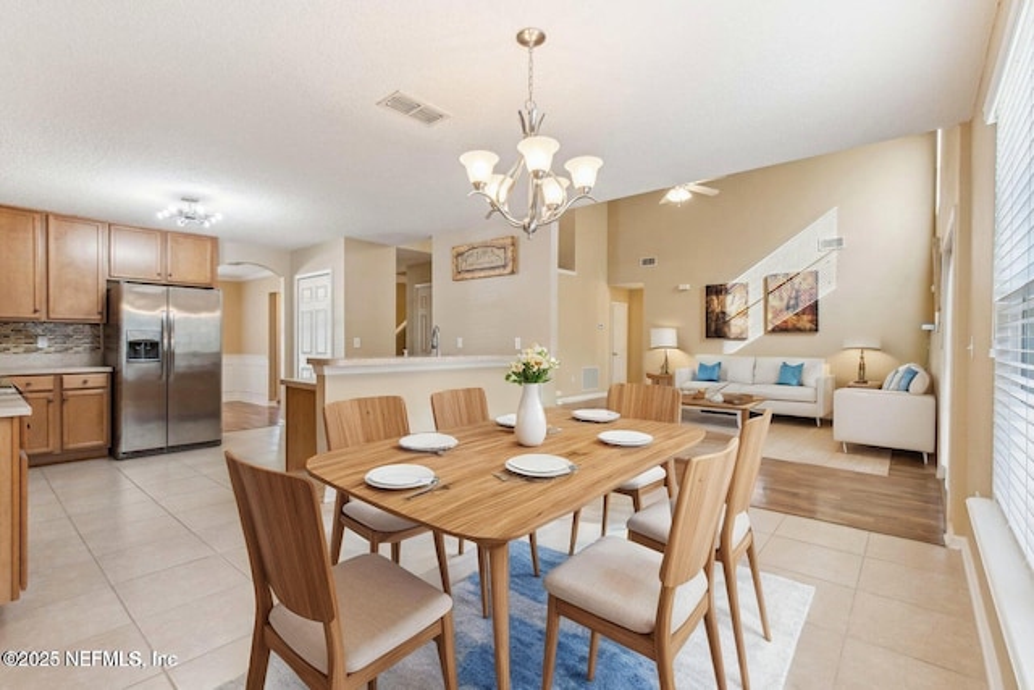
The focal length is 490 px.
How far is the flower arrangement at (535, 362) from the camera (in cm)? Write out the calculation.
Endpoints: (510, 365), (559, 365)
True span ≈ 19.6 cm
Span in pixels = 559 − 510 = 49 px
Distance from the camera = focal length × true span / span in pixels = 490 × 19.6 / 49 = 196.0 cm
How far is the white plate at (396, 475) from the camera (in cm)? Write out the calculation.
Endpoints: (364, 476), (436, 477)
True span ≈ 22.1 cm
Span in pixels = √((436 − 364)² + (477 − 476)²) = 72 px
Distance from the camera = focal length × true span / span in pixels = 490 × 22.1 / 72 = 150.4 cm
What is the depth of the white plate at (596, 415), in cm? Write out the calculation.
Endpoints: (571, 415), (620, 415)
True span ≈ 25.2 cm
Span in pixels = 620 − 571 = 49 px
Distance from the camera = focal length × true span / span in pixels = 490 × 25.2 / 49 = 252.0 cm
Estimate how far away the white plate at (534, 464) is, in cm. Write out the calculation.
Endpoints: (504, 465), (573, 465)
True span ≈ 22.8 cm
Span in pixels = 573 − 504 = 69 px
Distance from the camera = focal length × true span / span in pixels = 490 × 22.8 / 69 = 161.9 cm
